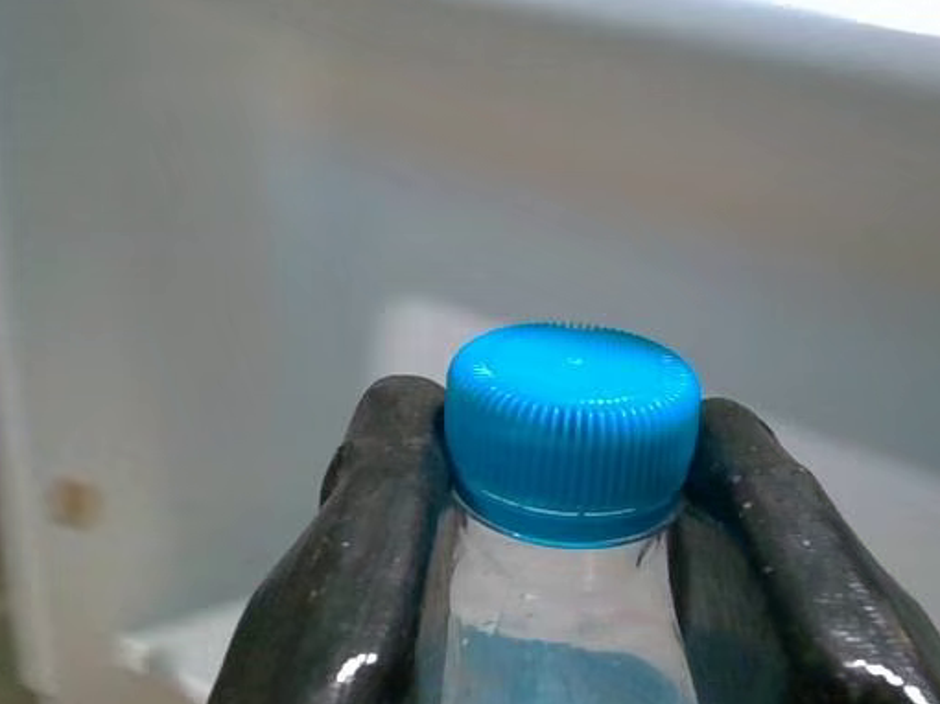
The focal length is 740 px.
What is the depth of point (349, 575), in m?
0.06
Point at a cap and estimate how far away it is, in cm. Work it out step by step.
Position in the image: (572, 422)
Endpoints: (443, 425), (695, 447)
Size in pixels = sqrt((695 - 443)**2 + (447 - 425)**2) = 253 px
Physical size ~ 2.7 cm
Distance from the camera = focal length * physical size / size in pixels = 740 * 2.7 / 253 = 7.9 cm
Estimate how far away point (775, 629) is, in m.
0.06
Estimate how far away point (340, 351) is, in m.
0.23
